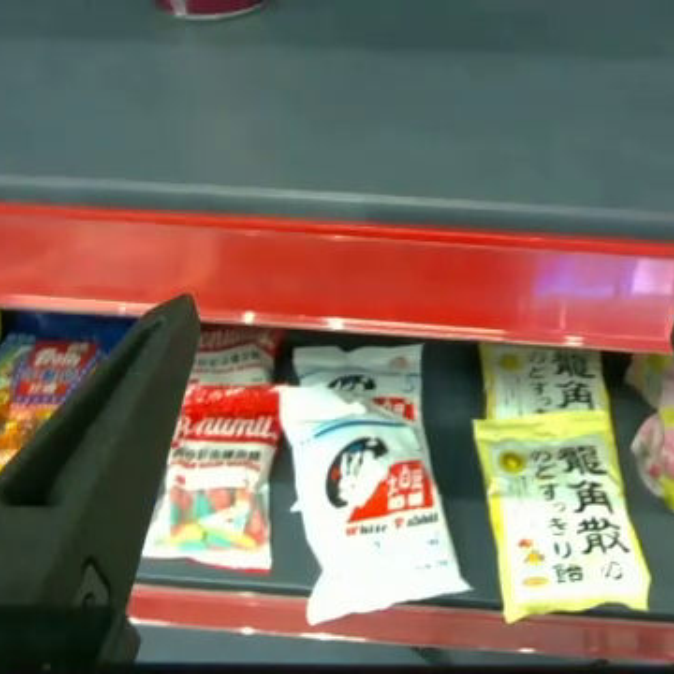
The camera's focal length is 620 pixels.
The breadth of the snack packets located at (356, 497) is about 12.7 cm.
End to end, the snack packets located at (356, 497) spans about 18.4 cm.
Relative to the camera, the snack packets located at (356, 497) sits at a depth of 54.5 cm.
